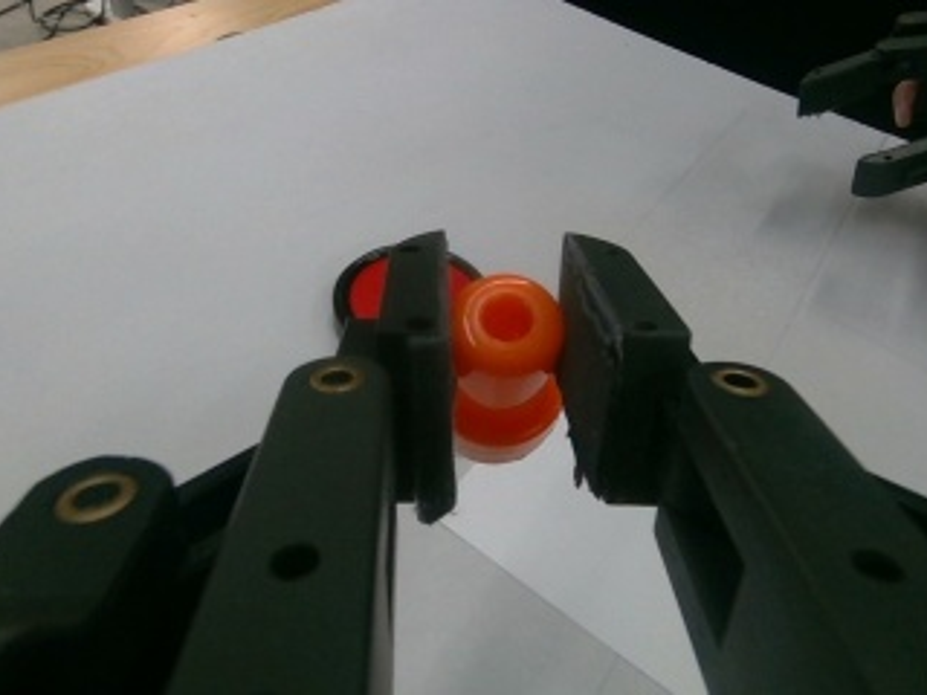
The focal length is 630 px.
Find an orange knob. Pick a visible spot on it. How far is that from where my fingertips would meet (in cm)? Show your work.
Where the fingertips would meet: pixel (488, 320), depth ≈ 10.8 cm
Orange knob: pixel (505, 311), depth ≈ 10.6 cm
Forward = object depth - fingertip depth = 10.6 - 10.8 = -0.2 cm
Right of the fingertips ≈ 0.3 cm
Down from the fingertips ≈ -0.2 cm
Distance = √(forward² + right² + down²) = √((-0.2)² + 0.3² + (-0.2)²) = 0.4 cm
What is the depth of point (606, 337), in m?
0.086
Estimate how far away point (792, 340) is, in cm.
30.1
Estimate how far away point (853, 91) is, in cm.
33.4
